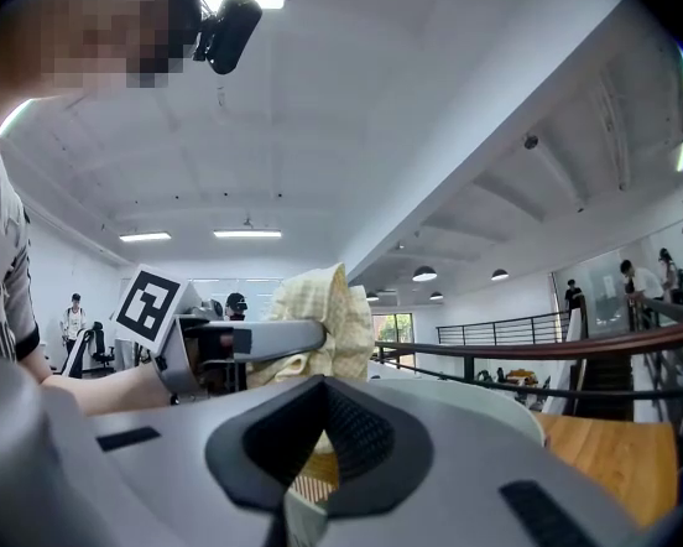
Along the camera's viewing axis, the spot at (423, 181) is 141 cm out.
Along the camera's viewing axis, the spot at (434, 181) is 129 cm out.
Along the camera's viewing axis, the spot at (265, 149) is 228 cm out.
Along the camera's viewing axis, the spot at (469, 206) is 359 cm out.
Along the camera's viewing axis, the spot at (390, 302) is 594 cm out.
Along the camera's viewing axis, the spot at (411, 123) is 151 cm out.
